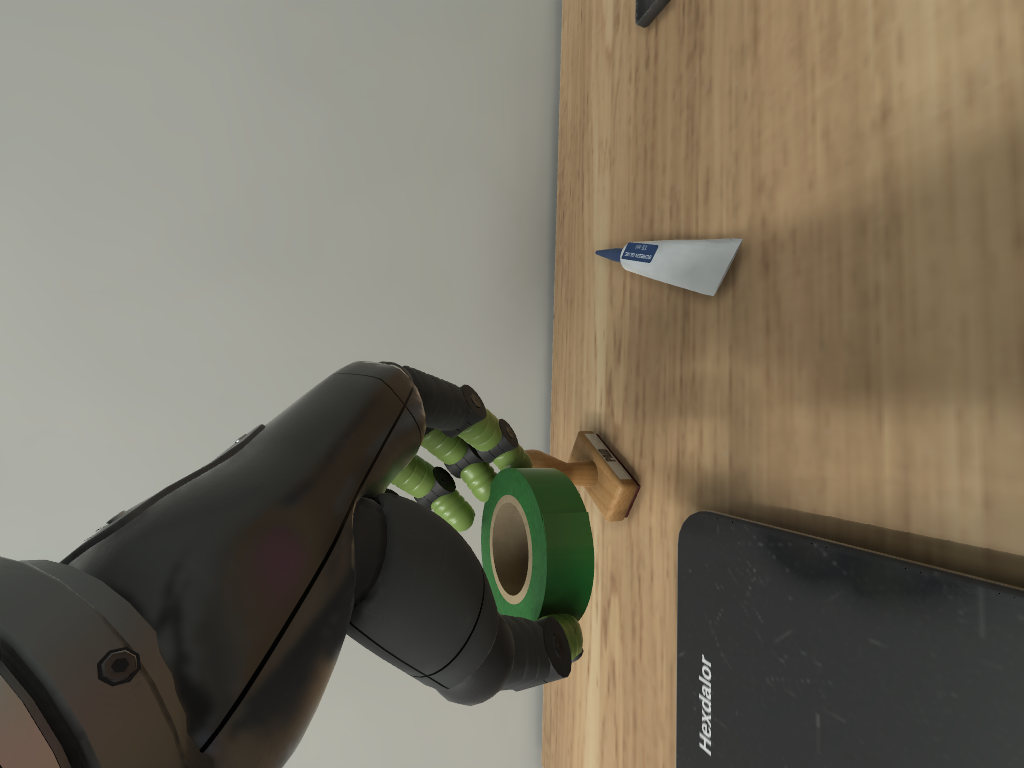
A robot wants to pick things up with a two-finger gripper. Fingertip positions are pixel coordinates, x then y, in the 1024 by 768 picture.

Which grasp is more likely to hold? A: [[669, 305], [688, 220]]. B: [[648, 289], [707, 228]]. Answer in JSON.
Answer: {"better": "A", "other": "slips"}

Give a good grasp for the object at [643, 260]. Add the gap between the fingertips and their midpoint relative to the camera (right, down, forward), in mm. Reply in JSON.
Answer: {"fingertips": [[667, 303], [692, 218]], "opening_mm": 47, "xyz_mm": [94, -68, 261]}

